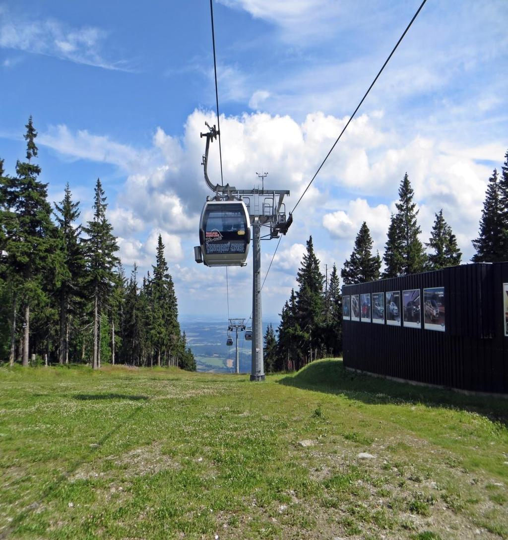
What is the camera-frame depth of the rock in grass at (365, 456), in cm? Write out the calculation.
Edges: (356, 456), (375, 456)
True size across the view ≈ 39.3 cm
Size in pixels = 375 - 356 = 19 px
Focal length ≈ 400 px
Distance from the camera = focal length · true size / size in pixels = 400 · 39.3 / 19 = 827.4 cm
